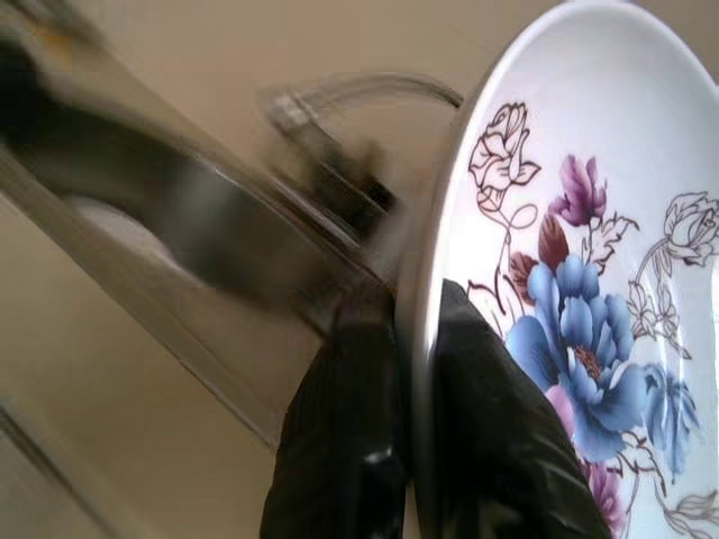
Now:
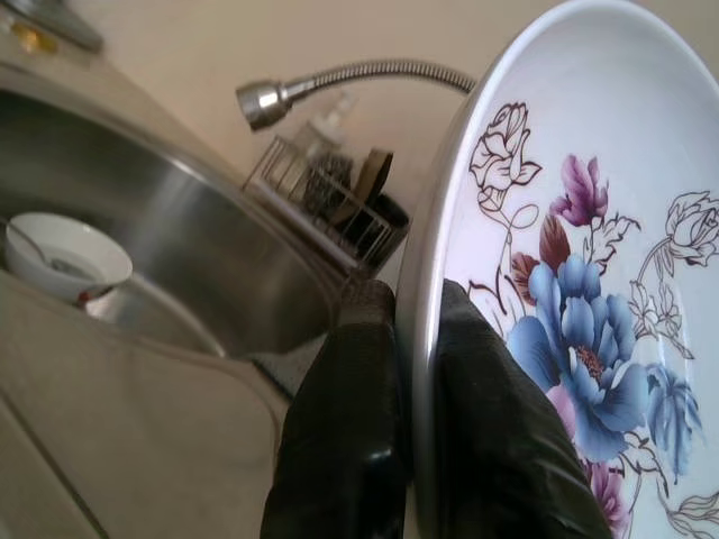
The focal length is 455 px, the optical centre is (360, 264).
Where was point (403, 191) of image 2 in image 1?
[395, 182]
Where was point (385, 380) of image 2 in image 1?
on the gripper
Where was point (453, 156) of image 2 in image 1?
on the gripper
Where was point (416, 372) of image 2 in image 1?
on the gripper
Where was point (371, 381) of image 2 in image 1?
on the gripper
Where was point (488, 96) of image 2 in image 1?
on the gripper
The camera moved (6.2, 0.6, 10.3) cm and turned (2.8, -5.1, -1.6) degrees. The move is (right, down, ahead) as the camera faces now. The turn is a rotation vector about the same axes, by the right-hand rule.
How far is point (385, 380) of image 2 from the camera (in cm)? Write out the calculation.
Match in image 1: it moves with the camera, so can't triangulate
Depth by eye ~ 6.2 cm
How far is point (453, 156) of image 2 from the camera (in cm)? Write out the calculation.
Match in image 1: it moves with the camera, so can't triangulate
Depth by eye ~ 7.8 cm
